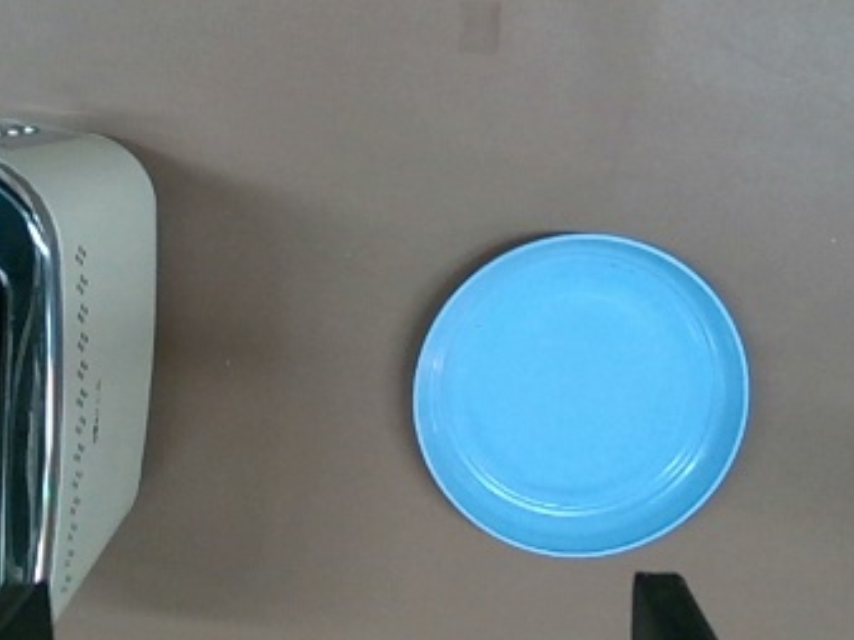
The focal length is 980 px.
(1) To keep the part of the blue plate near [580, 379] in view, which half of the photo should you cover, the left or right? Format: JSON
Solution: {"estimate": "left"}
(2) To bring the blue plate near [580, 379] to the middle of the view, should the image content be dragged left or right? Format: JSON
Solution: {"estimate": "left"}
